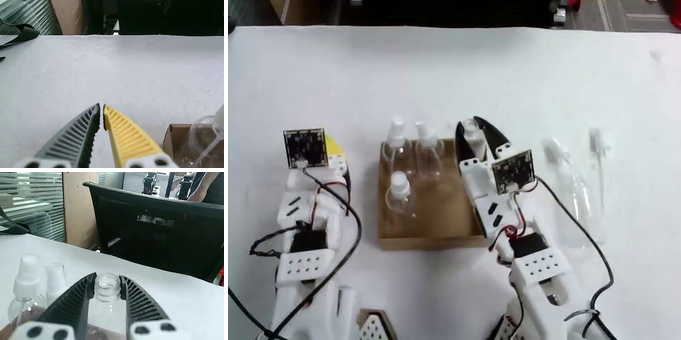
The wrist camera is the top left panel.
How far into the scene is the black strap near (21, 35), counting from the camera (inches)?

17.9 in

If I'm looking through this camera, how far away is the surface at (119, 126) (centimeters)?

10.7 cm

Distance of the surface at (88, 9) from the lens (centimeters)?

134.4 cm

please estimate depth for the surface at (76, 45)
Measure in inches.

16.8 in

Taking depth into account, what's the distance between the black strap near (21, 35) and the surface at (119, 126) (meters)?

0.470 m

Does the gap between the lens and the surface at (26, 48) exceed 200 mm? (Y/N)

Y

